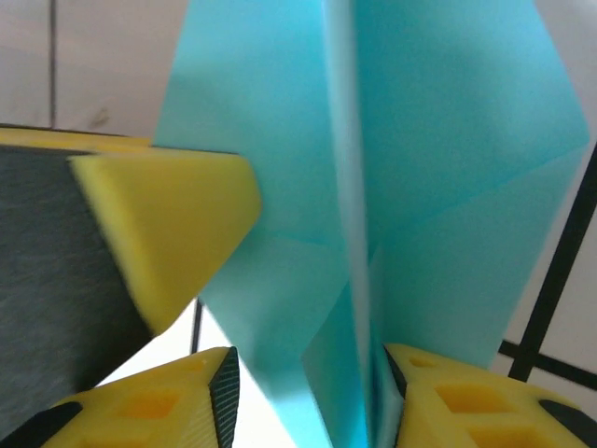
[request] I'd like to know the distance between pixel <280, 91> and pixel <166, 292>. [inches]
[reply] My estimate is 1.9in.
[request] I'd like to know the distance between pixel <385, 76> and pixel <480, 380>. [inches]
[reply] My estimate is 2.6in.
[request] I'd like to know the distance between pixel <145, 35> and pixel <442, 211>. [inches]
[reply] My estimate is 4.7in.
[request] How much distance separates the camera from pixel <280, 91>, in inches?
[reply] It's 3.2in away.
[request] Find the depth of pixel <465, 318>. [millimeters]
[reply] Somewhere near 87mm.
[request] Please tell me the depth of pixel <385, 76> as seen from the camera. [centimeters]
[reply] Maybe 8.0cm.
